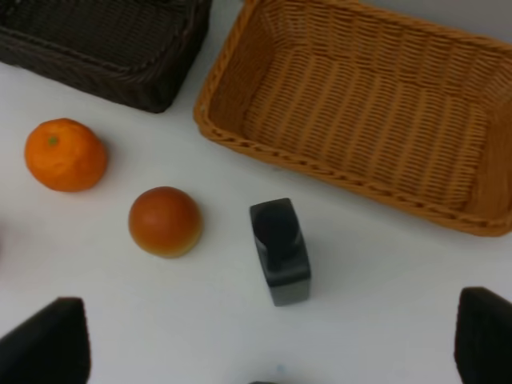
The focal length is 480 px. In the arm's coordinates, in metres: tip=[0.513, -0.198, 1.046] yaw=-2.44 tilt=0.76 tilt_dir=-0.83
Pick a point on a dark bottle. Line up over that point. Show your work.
Dark bottle: pixel (280, 252)
Going straight down, the gripper lands at: (275, 363)
Offset right in the image ~ 0.006 m
Offset up in the image ~ 0.067 m
Image right, in the arm's axes = (cos(yaw), sin(yaw)) = (cos(-2.44), sin(-2.44)) = (-0.764, -0.645)
Image up, in the arm's axes = (-sin(yaw), cos(yaw)) = (0.645, -0.764)
Move = offset right * image right + offset up * image up = 0.006 * (-0.764, -0.645) + 0.067 * (0.645, -0.764) = (0.039, -0.055) m
Target = tip + move = (0.513, -0.198) + (0.039, -0.055) = (0.552, -0.253) m
Length of the move = sqrt(0.039**2 + (-0.055)**2) = 0.067 m
Already lined up (within 0.02 m)? 0.067 >= 0.02, so no
